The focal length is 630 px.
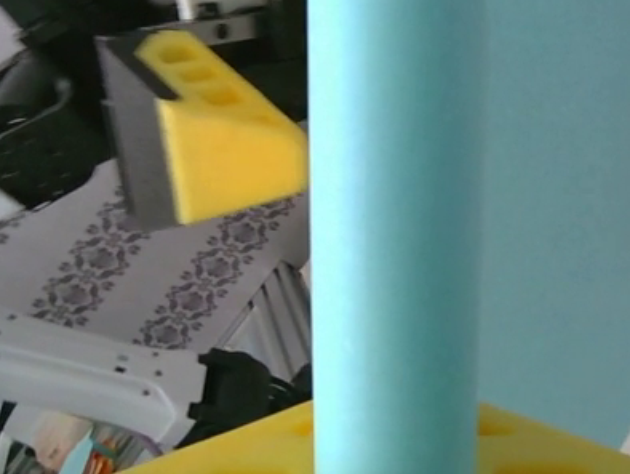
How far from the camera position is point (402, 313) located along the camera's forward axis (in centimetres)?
5.2

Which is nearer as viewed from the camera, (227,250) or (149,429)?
(149,429)

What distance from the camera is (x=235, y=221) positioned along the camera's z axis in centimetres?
83.3

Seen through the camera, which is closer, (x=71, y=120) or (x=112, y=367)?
(x=71, y=120)

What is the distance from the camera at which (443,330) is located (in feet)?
0.170

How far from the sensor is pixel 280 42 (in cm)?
22.0

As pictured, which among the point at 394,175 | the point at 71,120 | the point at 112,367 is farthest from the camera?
the point at 112,367

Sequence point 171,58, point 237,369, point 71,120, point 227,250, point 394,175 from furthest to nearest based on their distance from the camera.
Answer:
point 227,250, point 237,369, point 71,120, point 171,58, point 394,175

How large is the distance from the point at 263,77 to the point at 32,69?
135 mm

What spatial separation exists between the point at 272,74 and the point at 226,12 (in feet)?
0.097

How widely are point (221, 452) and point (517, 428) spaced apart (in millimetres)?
36

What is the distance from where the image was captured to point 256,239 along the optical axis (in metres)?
0.849

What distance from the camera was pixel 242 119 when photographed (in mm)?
161

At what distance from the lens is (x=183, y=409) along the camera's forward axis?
514 mm

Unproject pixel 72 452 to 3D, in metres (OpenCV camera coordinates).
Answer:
(-0.371, 0.331, 1.050)

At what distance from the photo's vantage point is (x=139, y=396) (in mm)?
509

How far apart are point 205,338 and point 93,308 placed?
14.9 centimetres

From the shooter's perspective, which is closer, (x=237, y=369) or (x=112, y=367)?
(x=112, y=367)

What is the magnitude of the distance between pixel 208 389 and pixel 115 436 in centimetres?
57.7

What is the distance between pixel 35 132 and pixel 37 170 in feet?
0.092

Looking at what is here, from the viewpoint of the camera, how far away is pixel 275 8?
0.710 feet

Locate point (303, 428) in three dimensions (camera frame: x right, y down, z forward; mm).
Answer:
(-1, 24, 82)

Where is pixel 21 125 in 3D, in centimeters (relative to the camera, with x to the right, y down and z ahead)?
(-13.3, -5.1, 29.9)
